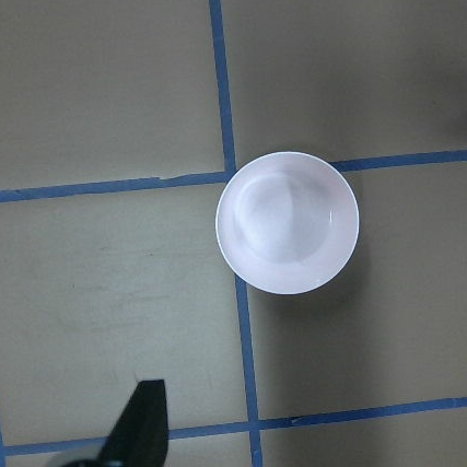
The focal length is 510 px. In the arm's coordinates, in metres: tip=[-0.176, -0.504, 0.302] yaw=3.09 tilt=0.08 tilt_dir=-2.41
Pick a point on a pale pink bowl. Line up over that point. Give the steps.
Pale pink bowl: pixel (289, 221)
Where the gripper would land: (276, 250)
Offset right in the image ~ 0.013 m
Offset up in the image ~ 0.027 m
Image right, in the arm's axes = (cos(yaw), sin(yaw)) = (cos(3.09), sin(3.09)) = (-0.999, 0.052)
Image up, in the arm's axes = (-sin(yaw), cos(yaw)) = (-0.052, -0.999)
Move = offset right * image right + offset up * image up = 0.013 * (-0.999, 0.052) + 0.027 * (-0.052, -0.999) = (-0.014, -0.026) m
Goal = tip + move = (-0.176, -0.504) + (-0.014, -0.026) = (-0.190, -0.530) m
Distance to move = sqrt((-0.014)**2 + (-0.026)**2) = 0.030 m
Lined up already (within 0.02 m)? 0.030 >= 0.02, so no
